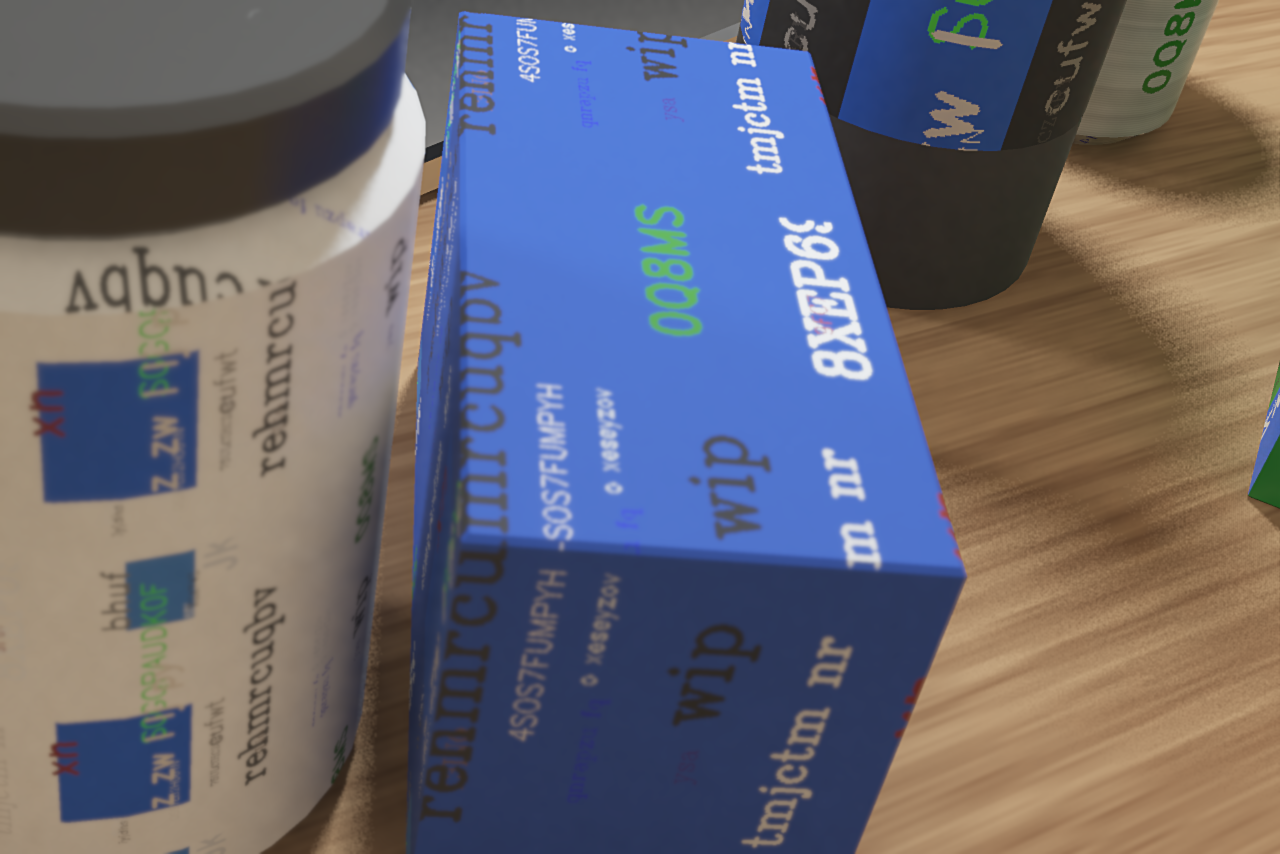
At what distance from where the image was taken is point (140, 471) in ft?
0.625

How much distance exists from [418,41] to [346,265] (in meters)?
0.233

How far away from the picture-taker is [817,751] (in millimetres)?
232

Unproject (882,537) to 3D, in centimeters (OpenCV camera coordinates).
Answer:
(2.9, 1.3, 21.4)

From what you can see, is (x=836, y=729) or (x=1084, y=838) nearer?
(x=836, y=729)

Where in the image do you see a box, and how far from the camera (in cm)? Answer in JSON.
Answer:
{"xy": [658, 463], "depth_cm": 21.8}

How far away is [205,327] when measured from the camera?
0.597 feet

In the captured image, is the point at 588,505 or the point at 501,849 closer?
the point at 588,505

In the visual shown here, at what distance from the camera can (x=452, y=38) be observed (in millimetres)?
417

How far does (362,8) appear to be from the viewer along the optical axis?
7.46 inches

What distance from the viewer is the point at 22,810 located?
222 millimetres

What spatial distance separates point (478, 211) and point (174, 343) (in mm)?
78

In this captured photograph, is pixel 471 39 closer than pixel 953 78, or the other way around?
pixel 471 39

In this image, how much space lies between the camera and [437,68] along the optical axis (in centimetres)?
40.5

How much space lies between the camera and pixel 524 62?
0.286m

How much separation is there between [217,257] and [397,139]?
0.031m

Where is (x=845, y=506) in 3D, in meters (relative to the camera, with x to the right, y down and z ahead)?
(0.025, 0.010, 0.218)

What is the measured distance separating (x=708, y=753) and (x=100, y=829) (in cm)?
7.7
